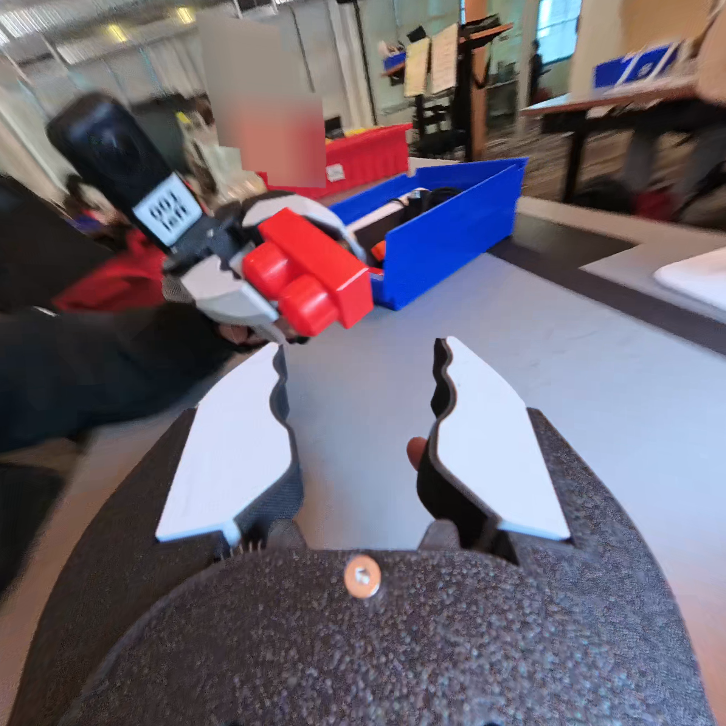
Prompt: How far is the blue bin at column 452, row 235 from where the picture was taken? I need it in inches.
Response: 15.4

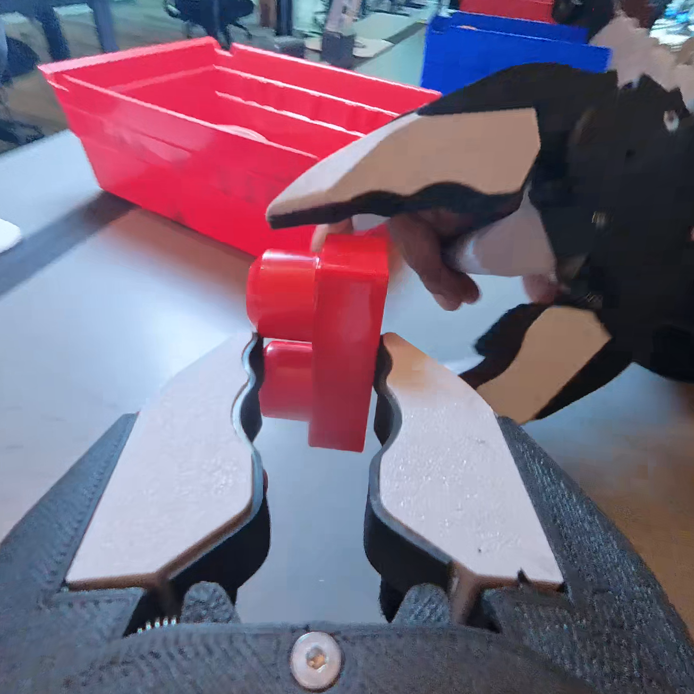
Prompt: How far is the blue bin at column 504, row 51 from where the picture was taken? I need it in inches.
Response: 28.0

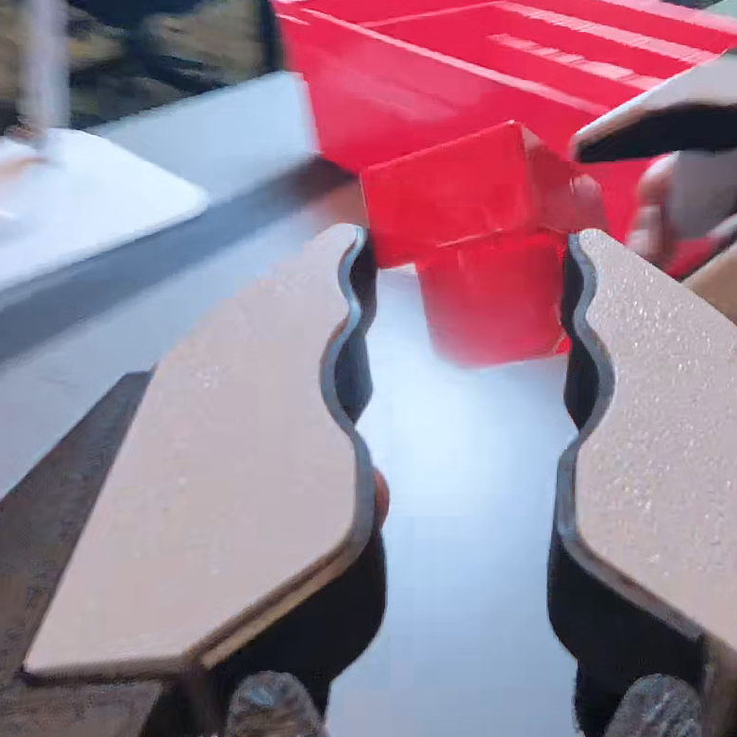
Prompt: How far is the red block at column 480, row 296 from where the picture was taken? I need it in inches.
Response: 5.2

